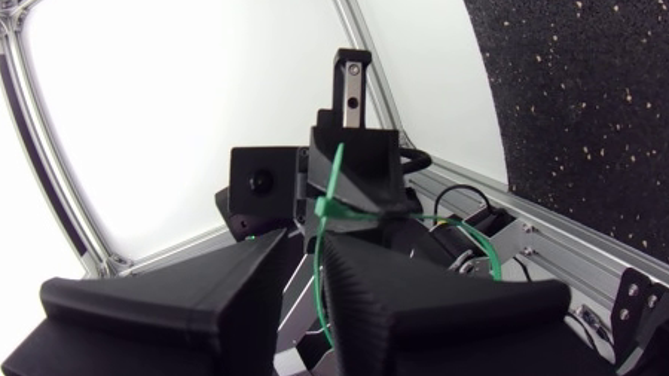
Input: Which is closest to the camera between the surface at (580, 58) and the surface at (174, 11)?
Output: In this photo, of the surface at (580, 58) and the surface at (174, 11), the one closer to the camera is the surface at (580, 58).
Input: Please tell me the depth of the surface at (315, 143) as seen from the camera. I need it in centimetres.
Output: The camera sees the surface at (315, 143) at a depth of 16.9 centimeters.
Input: Quick one: depth of the surface at (61, 15), in centimetres?
Output: The camera is separated from the surface at (61, 15) by 49.3 centimeters.
